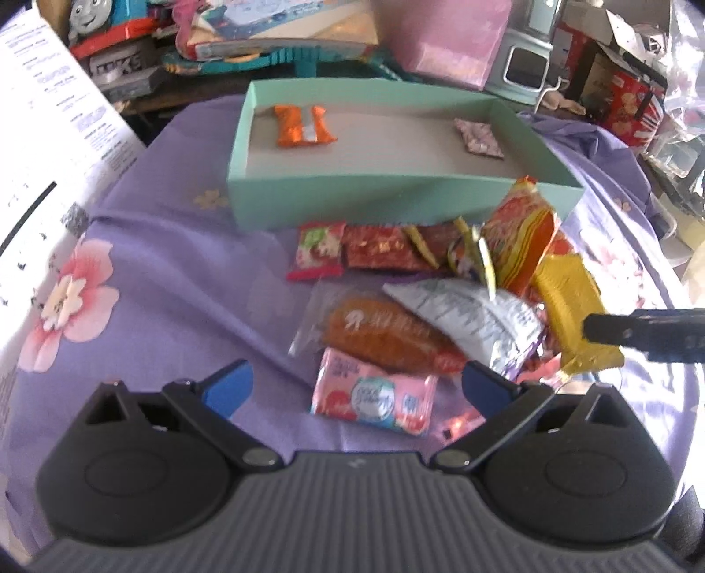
farther of the teal box at (396, 194) and the silver packet at (476, 321): The teal box
the spot at pixel (538, 414) distance from lens: 75 mm
depth reading for the orange packet at (302, 125): 358 mm
the yellow packet at (568, 300) depth value: 228 mm
more distant: the small patterned sachet at (477, 136) or the pink packet at (375, 399): The small patterned sachet
the orange packet at (302, 125) / the yellow packet at (568, 300) distance: 339 mm
camera-nearest of the spot at pixel (327, 526) and the spot at pixel (379, 357): The spot at pixel (327, 526)
the spot at pixel (393, 466) z-depth: 58 mm
